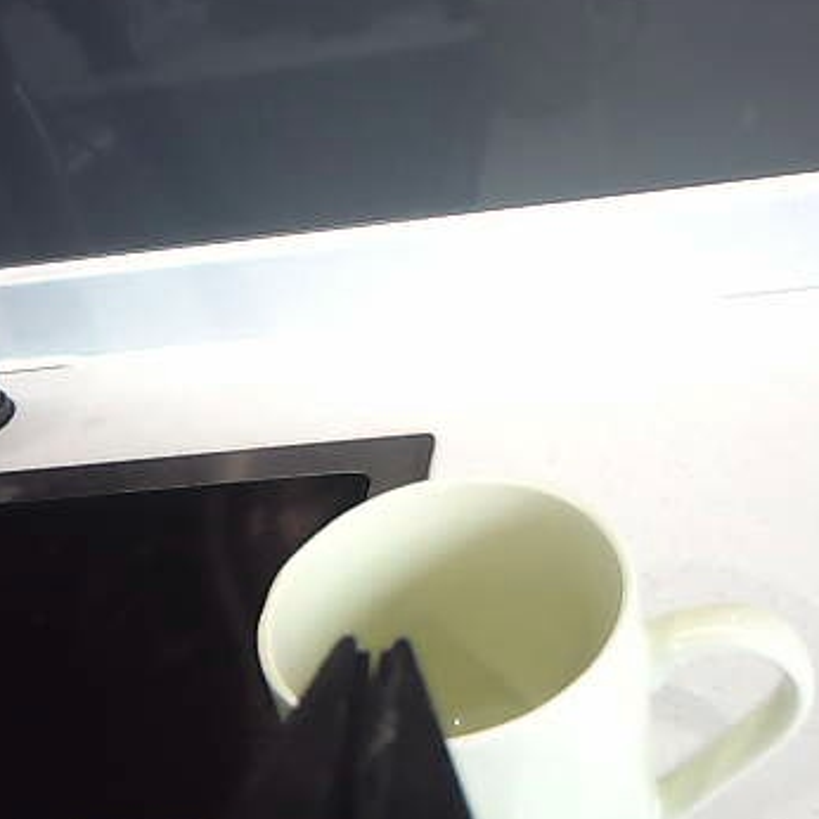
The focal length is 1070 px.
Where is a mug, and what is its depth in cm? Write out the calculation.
Position in the image: (505, 583)
Edge pixels: (305, 544), (726, 780)
Apparent size = sqrt((726 - 305)^2 + (780 - 544)^2) = 483 px
Physical size: about 11.9 cm
Depth = focal length * physical size / apparent size = 1070 * 11.9 / 483 = 26.4 cm
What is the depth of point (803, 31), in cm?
51.1
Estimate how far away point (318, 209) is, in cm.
56.9
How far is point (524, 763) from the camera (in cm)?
22.0
